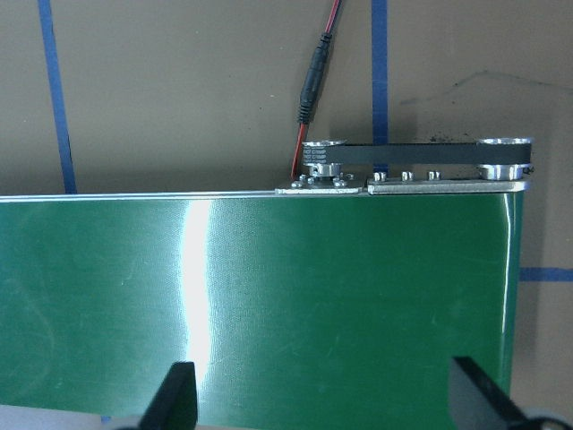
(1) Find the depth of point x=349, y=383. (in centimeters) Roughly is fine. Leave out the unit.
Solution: 25
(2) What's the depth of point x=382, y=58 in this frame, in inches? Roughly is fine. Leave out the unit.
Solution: 11
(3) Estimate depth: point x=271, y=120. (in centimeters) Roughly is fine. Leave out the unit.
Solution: 29
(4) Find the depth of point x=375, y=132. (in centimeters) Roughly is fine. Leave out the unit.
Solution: 28
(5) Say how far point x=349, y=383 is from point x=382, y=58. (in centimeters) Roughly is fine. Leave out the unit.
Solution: 21
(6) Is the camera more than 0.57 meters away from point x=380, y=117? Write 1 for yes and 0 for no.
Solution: 0
